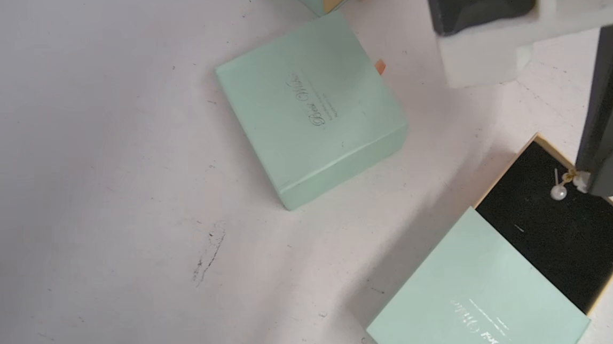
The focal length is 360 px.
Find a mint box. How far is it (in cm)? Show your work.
Pixel: (318, 111)
Edges: (278, 38), (353, 176)
Size in pixels = sqrt((353 - 278)^2 + (176 - 38)^2) = 157 px
Real size: about 9.4 cm
Depth = focal length * real size / size in pixels = 360 * 9.4 / 157 = 21.6 cm
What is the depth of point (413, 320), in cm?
19.2
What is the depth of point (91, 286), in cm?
21.3
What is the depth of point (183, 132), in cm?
24.2
